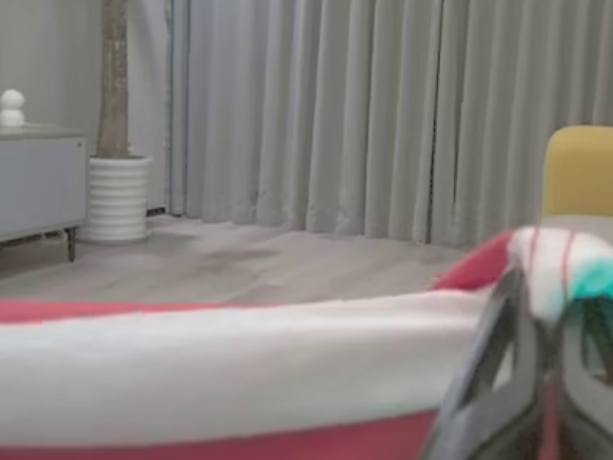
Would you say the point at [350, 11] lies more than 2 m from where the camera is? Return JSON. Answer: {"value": true}
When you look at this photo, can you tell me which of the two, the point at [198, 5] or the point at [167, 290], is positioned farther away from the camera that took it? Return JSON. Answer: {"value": "point at [198, 5]"}
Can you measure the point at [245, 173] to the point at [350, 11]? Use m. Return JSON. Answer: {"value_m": 0.95}
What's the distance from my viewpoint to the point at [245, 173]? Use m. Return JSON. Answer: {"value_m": 4.07}
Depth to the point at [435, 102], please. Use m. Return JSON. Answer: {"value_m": 3.65}
